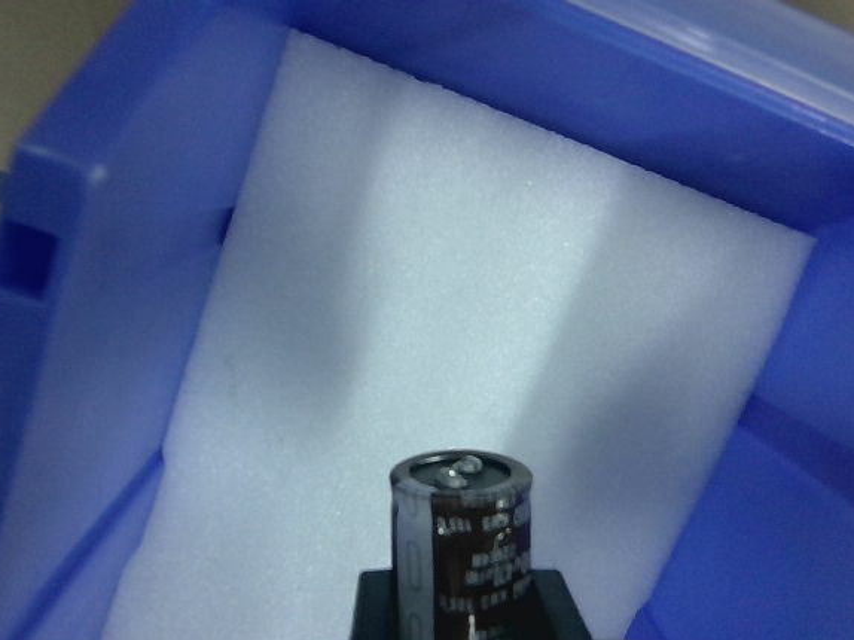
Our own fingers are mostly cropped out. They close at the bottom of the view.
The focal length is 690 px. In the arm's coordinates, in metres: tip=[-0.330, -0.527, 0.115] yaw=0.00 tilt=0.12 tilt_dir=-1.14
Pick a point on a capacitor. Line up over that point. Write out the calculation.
Capacitor: pixel (458, 502)
Where the gripper would land: (460, 611)
Offset right in the image ≈ -0.003 m
Offset up in the image ≈ 0.037 m
Image right, in the arm's axes = (cos(yaw), sin(yaw)) = (cos(0.00), sin(0.00)) = (1.000, 0.000)
Image up, in the arm's axes = (-sin(yaw), cos(yaw)) = (0.000, 1.000)
Move = offset right * image right + offset up * image up = -0.003 * (1.000, 0.000) + 0.037 * (0.000, 1.000) = (-0.003, 0.037) m
New position = tip + move = (-0.330, -0.527) + (-0.003, 0.037) = (-0.333, -0.490) m
Length of the move = sqrt((-0.003)^2 + 0.037^2) = 0.037 m
Already lined up (within 0.02 m)? 0.037 >= 0.02, so no
